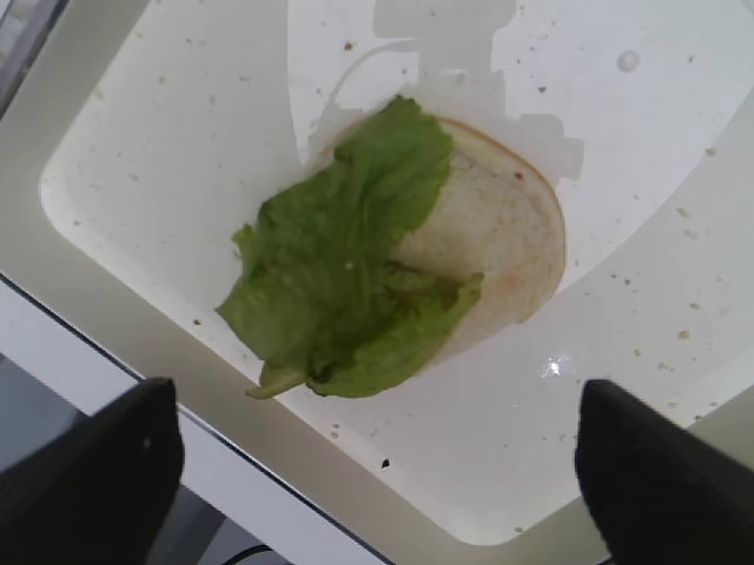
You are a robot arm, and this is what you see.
Q1. Forward distance along the tool axis, fingertips to the point at (x=141, y=336), in inches? Reply in plain English.
A1. Roughly 3.5 inches ahead of the tips.

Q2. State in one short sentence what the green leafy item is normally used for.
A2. It is normally eaten, often in salads, sandwiches or burgers.

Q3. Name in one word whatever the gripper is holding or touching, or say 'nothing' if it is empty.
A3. Nothing

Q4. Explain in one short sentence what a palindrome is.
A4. A palindrome is a word or phrase that reads the same forwards and backwards.

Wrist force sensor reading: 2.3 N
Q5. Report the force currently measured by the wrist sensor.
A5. 2.3 N

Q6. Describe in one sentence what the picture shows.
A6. A green leaf lies partly over a round, pale, bread-like item on a white surface scattered with small specks, with two dark gripper fingers at the lower corners.

Q7. Up or down from the gripper's aim in the wrist cam: how far to the lettuce at (x=343, y=284), in inches? Reply in plain English.
A7. 0.3 inches up.

Q8. Where is the point at (x=141, y=336) left-right relative to the gripper fingers, and how far, in inches? Reply in plain English.
A8. My estimate is 3.4 inches left.

